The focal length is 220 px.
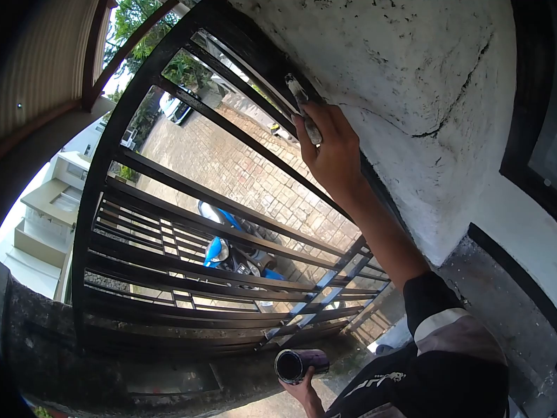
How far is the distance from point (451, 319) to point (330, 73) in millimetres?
383

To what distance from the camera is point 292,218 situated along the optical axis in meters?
2.749

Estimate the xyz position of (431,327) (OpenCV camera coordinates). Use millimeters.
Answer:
(192, 152, 191)

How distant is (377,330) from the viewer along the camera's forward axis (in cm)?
162.9

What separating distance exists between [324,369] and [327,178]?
541 millimetres

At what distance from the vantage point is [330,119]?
23.7cm

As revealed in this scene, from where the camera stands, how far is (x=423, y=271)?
29.5 centimetres

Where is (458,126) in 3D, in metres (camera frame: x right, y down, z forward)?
(0.283, -0.137, 0.235)

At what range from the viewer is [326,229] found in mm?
2402

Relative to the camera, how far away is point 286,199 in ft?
9.631

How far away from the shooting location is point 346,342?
1724 mm

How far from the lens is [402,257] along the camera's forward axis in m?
0.299

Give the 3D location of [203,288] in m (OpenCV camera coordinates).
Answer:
(-0.758, 0.778, 1.953)

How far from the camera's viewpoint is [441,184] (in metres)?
0.331
